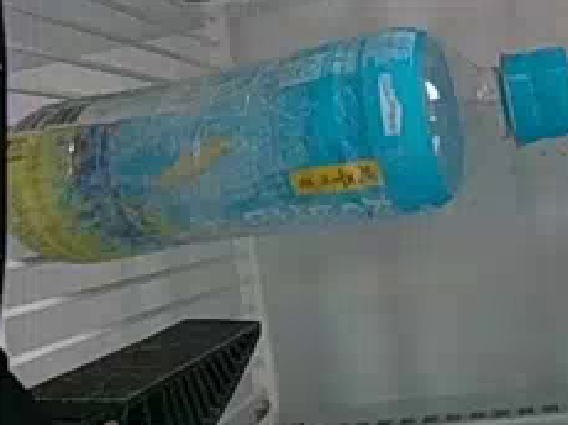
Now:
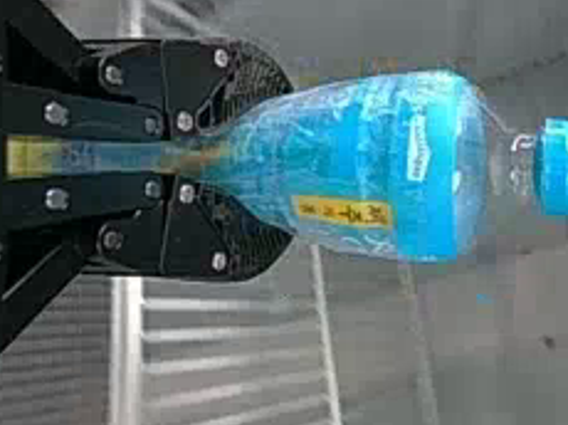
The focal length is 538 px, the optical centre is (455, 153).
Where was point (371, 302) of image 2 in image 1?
[154, 38]
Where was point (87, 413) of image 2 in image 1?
out of view
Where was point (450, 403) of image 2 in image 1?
hidden
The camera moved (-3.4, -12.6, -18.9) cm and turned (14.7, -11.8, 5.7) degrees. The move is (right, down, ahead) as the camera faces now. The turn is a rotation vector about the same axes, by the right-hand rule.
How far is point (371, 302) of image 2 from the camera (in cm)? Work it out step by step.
In image 1: (154, 38)
Lens distortion: small
Without the rotation = (154, 38) rotated by (-14.7, 11.8, -5.7) degrees = (287, 204)
Disparity in y = 204 - 302 = -98 px
Pixels from centre = 204 - 153 = 51 px
Depth = (focal length * move down - pixels from centre * move ahead) / disparity = (538 * (-12.6) - 51 * (-18.9)) / (-98) = (-6778.8 - (-963.9)) / (-98) = -5814.9 / (-98) = 59.3 cm
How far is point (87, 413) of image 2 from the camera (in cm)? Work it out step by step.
In image 1: out of view, so can't triangulate
Depth by eye: about 68.3 cm
